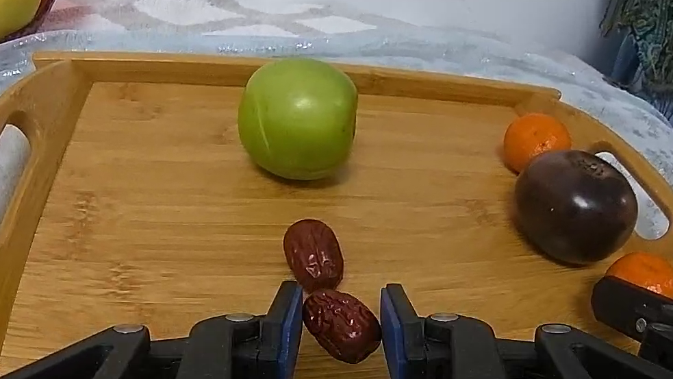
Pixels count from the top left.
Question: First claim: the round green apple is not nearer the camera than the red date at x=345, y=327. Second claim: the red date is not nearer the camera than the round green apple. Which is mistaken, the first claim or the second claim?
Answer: the second claim

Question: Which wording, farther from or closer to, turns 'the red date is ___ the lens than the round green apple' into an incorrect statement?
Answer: farther from

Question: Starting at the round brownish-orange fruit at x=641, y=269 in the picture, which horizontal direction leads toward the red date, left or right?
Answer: left

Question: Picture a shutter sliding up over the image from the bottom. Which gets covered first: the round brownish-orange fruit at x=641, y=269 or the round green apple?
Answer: the round brownish-orange fruit

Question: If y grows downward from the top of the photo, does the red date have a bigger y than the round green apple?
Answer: yes

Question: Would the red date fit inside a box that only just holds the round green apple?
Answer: yes

